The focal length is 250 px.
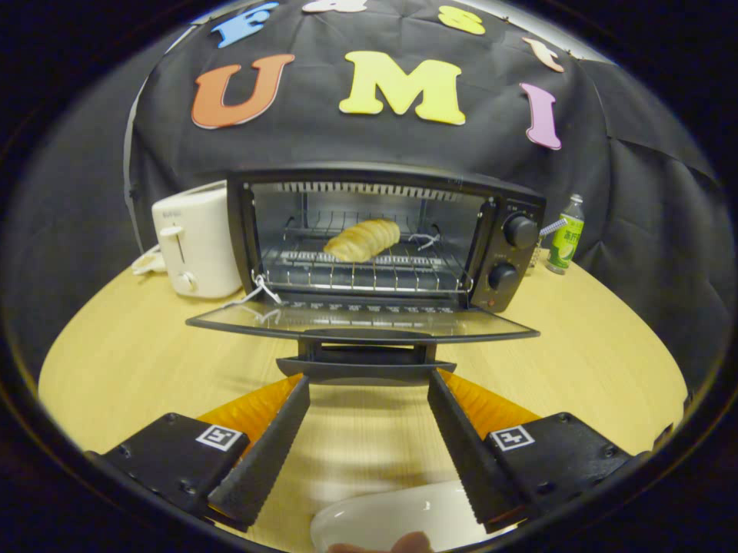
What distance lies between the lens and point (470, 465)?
60 mm

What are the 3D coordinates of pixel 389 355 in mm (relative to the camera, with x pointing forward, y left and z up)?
(147, -12, -56)

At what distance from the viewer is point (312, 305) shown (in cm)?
27.5

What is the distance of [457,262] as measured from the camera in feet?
0.904

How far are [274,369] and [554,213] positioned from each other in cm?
91.3

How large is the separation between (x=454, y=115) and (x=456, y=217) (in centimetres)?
48.6

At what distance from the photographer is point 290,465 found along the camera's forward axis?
0.124m

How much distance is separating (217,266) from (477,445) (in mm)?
316

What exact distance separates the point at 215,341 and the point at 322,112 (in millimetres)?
600

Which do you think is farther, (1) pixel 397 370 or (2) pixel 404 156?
(2) pixel 404 156

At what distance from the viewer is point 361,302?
284 millimetres

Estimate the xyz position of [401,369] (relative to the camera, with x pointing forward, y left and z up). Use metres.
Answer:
(0.134, -0.019, -0.061)

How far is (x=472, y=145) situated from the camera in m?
0.545

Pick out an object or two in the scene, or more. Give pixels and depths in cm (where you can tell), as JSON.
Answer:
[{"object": "green bottle", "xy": [566, 234], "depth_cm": 39.8}, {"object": "black toaster oven", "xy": [380, 234]}, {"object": "table", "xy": [127, 361]}, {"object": "white plate", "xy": [395, 518]}, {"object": "white pop-up toaster", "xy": [195, 240], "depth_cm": 24.0}]

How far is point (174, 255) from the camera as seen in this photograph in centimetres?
24.6

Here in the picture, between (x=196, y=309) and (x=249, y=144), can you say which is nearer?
(x=196, y=309)

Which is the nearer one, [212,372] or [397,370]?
[397,370]

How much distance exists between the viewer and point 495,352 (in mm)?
238
